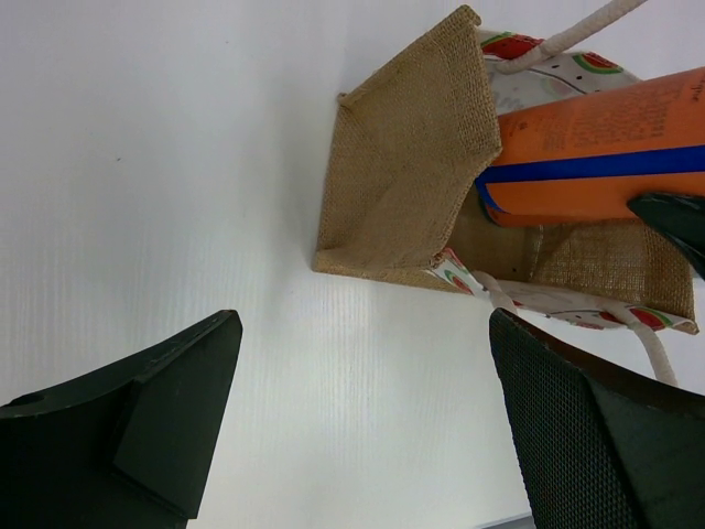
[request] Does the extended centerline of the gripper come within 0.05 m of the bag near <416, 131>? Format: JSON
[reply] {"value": true}
